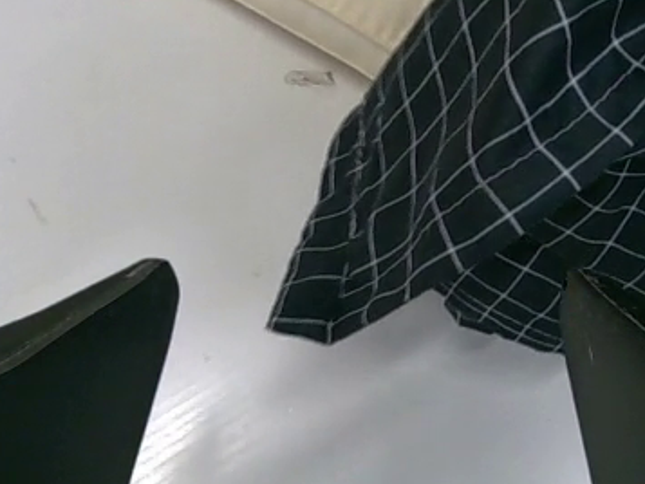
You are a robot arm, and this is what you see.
Compute the depth of the spot at (418, 215) in camera coordinates. Use inches. Format: JSON
Answer:
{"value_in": 7.6}
I'm trying to figure out how much farther back the spot at (239, 179) is than the spot at (510, 174). Any idea? Use inches. Format: JSON
Answer:
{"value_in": 9.3}
Depth check: is the spot at (391, 414) in front of the spot at (15, 338) from the camera's point of view? Format: JSON
Answer:
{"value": false}
Tell me the distance from the viewpoint to the spot at (6, 89). Use inches. Format: JSON
Answer:
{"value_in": 16.1}
For this image, is the spot at (0, 300) less than 30 inches away from the camera? Format: JSON
Answer:
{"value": true}
Kindly provide the distance between the spot at (0, 300) and the spot at (15, 338). Use inches. Format: JSON
Answer:
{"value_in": 11.5}
